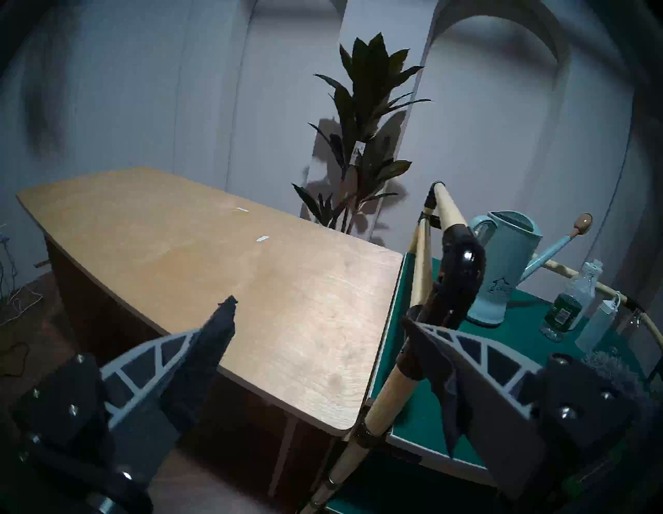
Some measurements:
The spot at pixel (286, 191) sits 6.3 feet from the camera.
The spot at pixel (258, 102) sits 5.8 feet from the camera.
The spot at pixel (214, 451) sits 2.6 feet from the camera.
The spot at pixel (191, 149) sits 6.2 feet from the camera.
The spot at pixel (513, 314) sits 1.8 feet from the camera.
